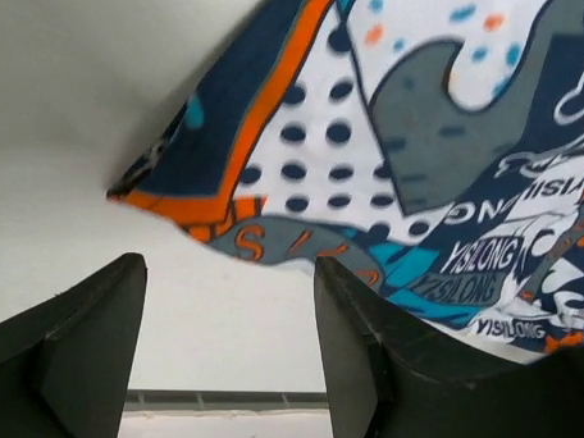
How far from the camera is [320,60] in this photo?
6.99 inches

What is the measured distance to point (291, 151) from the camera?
0.205m

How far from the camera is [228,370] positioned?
363mm

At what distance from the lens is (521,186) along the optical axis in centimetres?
27.3

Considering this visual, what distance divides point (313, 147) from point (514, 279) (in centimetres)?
20.3

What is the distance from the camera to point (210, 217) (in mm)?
211

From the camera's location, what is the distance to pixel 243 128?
187 mm

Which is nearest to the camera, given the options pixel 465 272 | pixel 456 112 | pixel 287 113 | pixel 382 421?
pixel 382 421

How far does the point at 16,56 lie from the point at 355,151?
13.4 cm

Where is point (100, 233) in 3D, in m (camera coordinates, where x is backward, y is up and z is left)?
(-0.211, -0.006, 0.083)

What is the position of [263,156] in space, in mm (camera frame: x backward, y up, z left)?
(-201, 25, 12)

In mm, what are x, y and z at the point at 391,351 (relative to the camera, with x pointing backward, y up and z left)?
(-80, -20, -15)

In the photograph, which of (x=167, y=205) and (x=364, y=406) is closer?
(x=364, y=406)

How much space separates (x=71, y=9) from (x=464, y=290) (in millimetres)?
270

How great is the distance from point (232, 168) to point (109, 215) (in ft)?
0.185

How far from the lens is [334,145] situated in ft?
0.690

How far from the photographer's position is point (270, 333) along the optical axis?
0.336 metres

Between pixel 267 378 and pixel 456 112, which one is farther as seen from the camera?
pixel 267 378

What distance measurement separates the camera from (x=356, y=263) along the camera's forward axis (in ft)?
0.867

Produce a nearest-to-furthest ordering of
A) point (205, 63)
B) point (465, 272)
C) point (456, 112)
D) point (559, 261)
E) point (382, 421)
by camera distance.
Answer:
1. point (382, 421)
2. point (205, 63)
3. point (456, 112)
4. point (465, 272)
5. point (559, 261)

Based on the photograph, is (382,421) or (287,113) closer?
(382,421)

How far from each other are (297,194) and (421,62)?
73mm

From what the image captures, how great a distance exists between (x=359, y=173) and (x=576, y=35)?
0.330 feet
